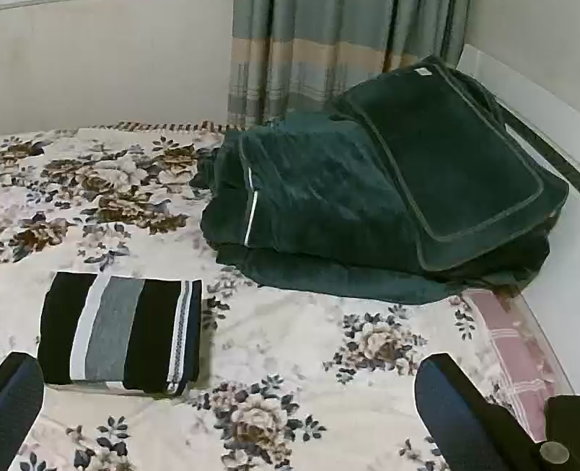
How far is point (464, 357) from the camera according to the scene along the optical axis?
86.8 cm

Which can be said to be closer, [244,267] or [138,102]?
[244,267]

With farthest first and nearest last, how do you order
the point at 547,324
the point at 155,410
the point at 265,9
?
the point at 265,9 > the point at 547,324 > the point at 155,410

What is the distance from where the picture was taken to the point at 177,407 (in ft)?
2.306

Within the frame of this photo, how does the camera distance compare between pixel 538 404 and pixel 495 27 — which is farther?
pixel 495 27

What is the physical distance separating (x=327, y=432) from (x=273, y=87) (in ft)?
4.109

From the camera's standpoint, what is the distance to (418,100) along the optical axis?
1127mm

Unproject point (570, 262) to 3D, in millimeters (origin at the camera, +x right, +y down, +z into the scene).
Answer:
(681, 66, 916)

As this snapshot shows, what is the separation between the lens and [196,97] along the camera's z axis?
1678mm

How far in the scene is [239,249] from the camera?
0.977 m

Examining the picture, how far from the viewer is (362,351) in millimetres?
858

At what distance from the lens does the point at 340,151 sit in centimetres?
104.9

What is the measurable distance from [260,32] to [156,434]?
131.4cm

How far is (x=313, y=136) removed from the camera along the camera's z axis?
1.079m

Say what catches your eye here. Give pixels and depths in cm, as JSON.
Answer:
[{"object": "cream floral-print bedspread", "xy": [233, 460], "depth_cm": 64.5}, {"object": "dark green quilted blanket", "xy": [377, 200], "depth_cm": 97.8}]

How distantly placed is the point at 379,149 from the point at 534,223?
1.355 ft

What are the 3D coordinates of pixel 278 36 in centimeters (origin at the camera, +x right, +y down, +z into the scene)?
(-2.4, -70.4, 147.3)

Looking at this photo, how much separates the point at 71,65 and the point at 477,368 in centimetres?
173.9
